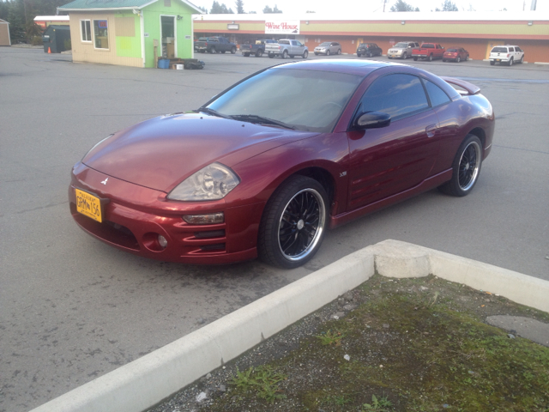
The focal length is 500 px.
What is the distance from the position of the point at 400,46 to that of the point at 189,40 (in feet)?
87.4

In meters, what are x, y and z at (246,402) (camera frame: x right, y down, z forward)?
(-0.13, 0.90, 2.31)

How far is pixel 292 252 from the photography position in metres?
3.79

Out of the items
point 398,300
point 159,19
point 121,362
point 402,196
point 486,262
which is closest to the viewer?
point 121,362

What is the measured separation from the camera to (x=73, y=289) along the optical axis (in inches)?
130

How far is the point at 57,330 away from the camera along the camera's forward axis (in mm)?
2844

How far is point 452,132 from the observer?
5.19 m

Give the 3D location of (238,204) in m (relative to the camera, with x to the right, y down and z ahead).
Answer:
(-0.24, -0.01, 3.26)

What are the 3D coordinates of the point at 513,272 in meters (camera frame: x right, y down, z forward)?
(1.61, 0.45, 3.38)

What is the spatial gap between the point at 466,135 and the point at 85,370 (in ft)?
14.9

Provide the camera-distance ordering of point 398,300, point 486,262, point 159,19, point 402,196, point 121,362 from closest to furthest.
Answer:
point 121,362
point 398,300
point 486,262
point 402,196
point 159,19

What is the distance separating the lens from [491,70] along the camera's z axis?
3422 cm

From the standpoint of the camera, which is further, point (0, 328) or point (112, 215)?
point (112, 215)

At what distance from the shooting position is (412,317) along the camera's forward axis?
307 cm

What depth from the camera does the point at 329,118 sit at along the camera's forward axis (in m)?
4.13

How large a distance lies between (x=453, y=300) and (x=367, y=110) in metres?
1.84

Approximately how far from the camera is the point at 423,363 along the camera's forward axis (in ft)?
8.55

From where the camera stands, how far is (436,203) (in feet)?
18.3

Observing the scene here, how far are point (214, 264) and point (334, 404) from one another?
152cm

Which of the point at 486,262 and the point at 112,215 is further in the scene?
the point at 486,262

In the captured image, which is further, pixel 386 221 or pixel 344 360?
pixel 386 221

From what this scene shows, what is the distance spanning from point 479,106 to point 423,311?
3538mm

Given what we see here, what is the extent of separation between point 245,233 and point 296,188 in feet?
1.63
